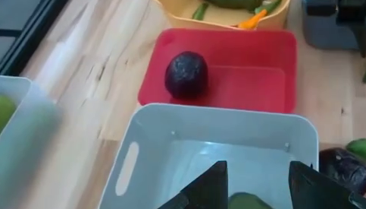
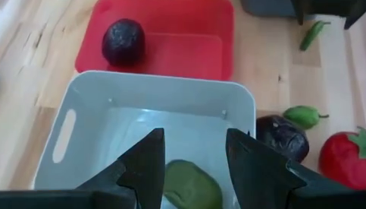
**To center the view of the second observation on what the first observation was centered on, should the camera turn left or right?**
Left

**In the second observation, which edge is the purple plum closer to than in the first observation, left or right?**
Left

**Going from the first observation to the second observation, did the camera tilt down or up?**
Down

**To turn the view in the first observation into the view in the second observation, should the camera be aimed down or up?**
Down

